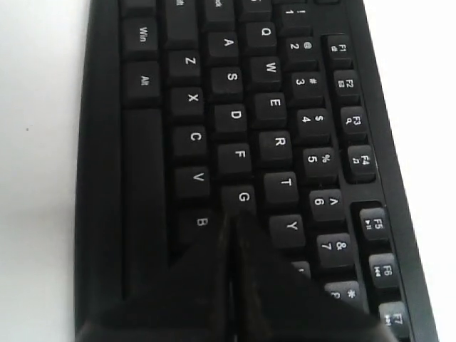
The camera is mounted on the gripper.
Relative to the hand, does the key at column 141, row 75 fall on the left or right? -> Left
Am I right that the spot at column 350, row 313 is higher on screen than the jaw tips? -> No
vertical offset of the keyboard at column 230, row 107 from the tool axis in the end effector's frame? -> Up by 3.9 cm
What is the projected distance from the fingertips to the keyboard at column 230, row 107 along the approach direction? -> 5.8 cm
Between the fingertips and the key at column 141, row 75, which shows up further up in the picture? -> The key at column 141, row 75
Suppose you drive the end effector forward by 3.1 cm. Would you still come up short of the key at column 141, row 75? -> Yes
